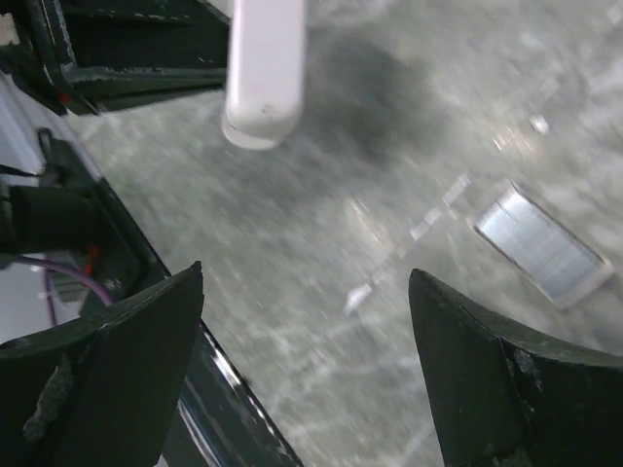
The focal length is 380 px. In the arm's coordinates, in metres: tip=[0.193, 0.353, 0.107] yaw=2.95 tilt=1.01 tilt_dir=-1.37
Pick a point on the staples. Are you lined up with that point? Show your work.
Staples: pixel (540, 244)
Going straight down, the gripper lands at: (394, 264)
Gap right in the image ≈ 0.077 m
Gap up in the image ≈ 0.013 m
Image right, in the arm's axes = (cos(yaw), sin(yaw)) = (cos(2.95), sin(2.95)) = (-0.982, 0.190)
Image up, in the arm's axes = (-sin(yaw), cos(yaw)) = (-0.190, -0.982)
Move = gap right × image right + gap up × image up = 0.077 × (-0.982, 0.190) + 0.013 × (-0.190, -0.982) = (-0.078, 0.002) m
New position = tip + move = (0.193, 0.353) + (-0.078, 0.002) = (0.115, 0.355) m
Length of the move = √((-0.078)² + 0.002²) = 0.078 m
Lined up (within 0.02 m)? 0.078 ≥ 0.02, so no
